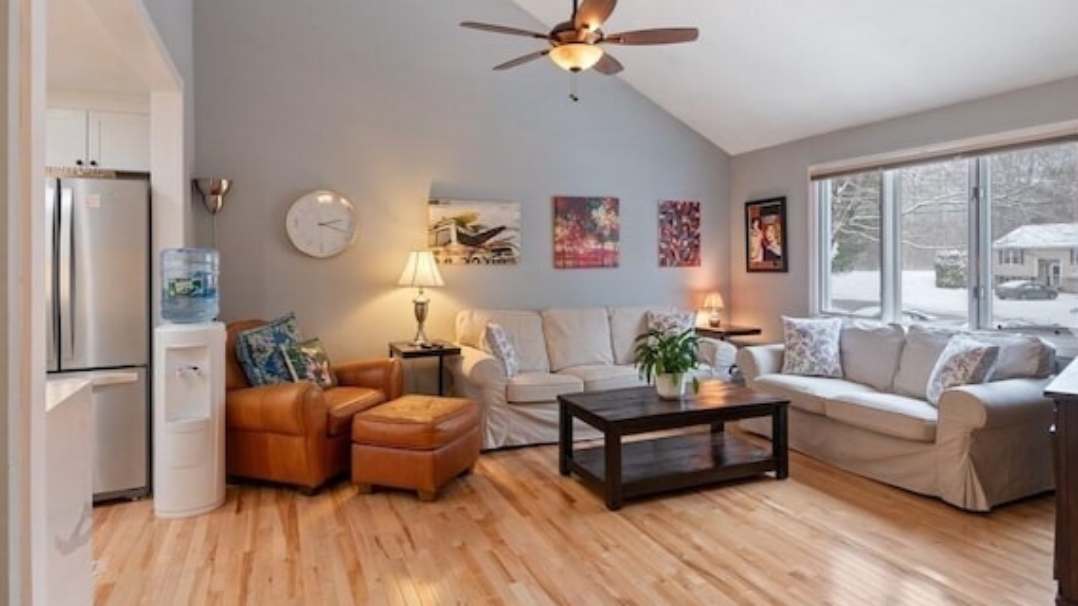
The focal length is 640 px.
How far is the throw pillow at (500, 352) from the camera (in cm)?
460.5
